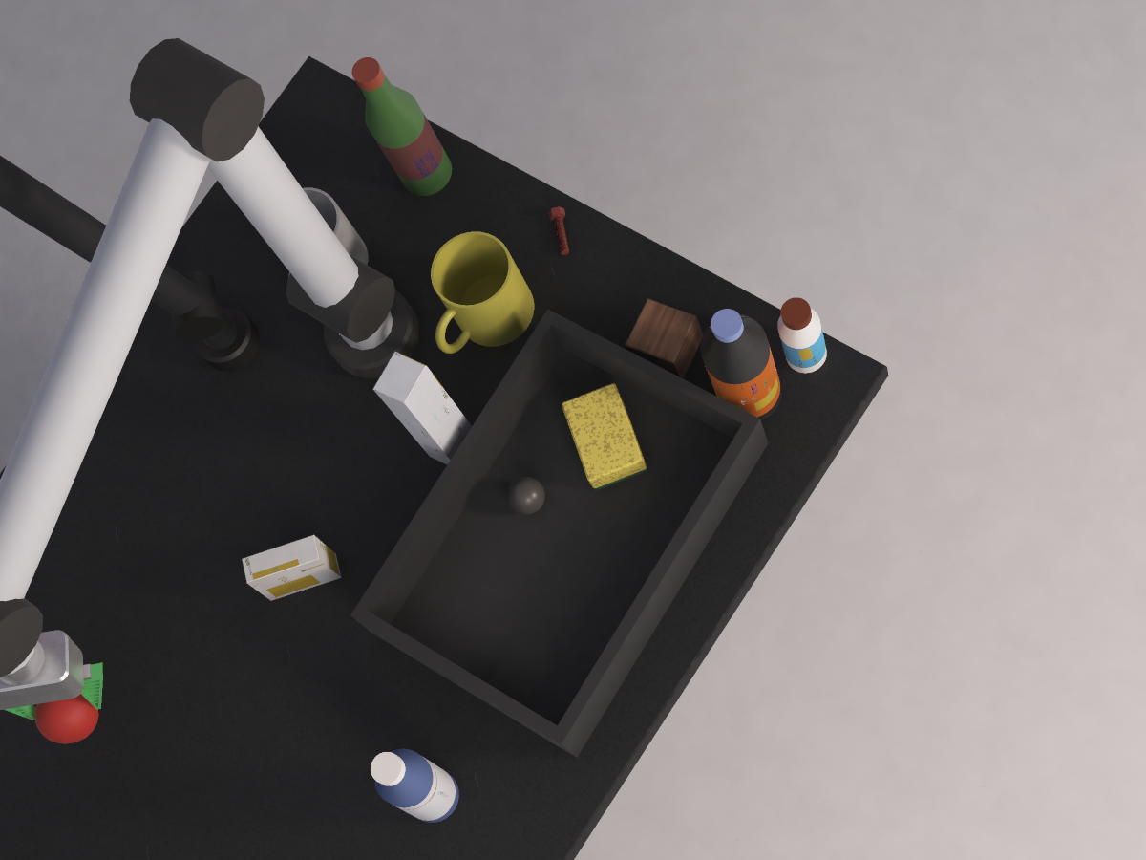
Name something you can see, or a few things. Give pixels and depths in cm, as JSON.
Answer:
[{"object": "block", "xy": [666, 337], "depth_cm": 201.5}, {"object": "bolt", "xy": [558, 219], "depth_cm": 213.9}]

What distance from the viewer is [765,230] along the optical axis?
9.449ft

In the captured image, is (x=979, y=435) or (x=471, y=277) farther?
(x=979, y=435)

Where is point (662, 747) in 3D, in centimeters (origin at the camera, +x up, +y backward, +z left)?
(-43.5, -265.1, -12.2)

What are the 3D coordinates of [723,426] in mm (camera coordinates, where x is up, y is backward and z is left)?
(3, -2002, -156)

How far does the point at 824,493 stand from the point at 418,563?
0.876 m

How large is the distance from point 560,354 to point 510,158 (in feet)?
3.241

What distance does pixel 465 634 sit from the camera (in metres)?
2.008

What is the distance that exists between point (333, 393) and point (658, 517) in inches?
15.67

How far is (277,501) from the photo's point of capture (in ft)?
6.911

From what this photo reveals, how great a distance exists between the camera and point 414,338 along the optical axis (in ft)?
6.964

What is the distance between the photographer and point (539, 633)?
199.3 cm

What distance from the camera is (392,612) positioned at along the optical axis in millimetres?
2018

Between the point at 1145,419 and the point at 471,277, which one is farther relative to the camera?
the point at 1145,419

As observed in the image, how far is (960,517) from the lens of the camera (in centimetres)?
267.4

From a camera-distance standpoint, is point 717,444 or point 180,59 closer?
point 180,59

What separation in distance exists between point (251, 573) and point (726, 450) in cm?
50.7

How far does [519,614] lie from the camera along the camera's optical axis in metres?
2.004
